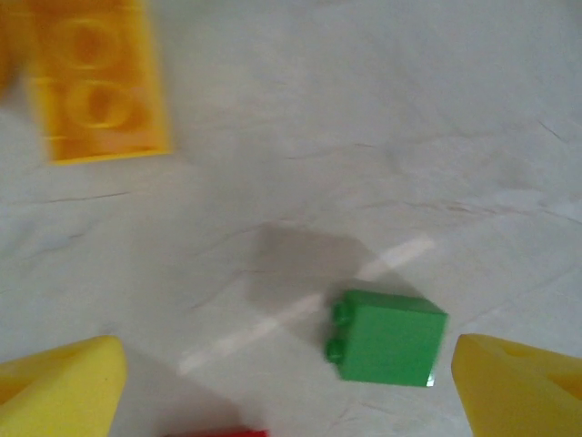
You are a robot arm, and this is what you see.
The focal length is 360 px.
[request] Could you tell me the side and height adjustment to line the gripper up with the yellow plate lego located at column 96, row 86? Give it in inches.
[reply] left: 2.1 inches / up: 2.4 inches
[request] What's the straight-line gap from fingertip to the loose green lego located at column 386, row 337? Give it in inches.
[reply] approx. 2.3 inches
[request] How far away along the pointing direction is the yellow plate lego located at column 96, row 86 from the gripper fingertips? Give it in inches.
[reply] approx. 1.5 inches
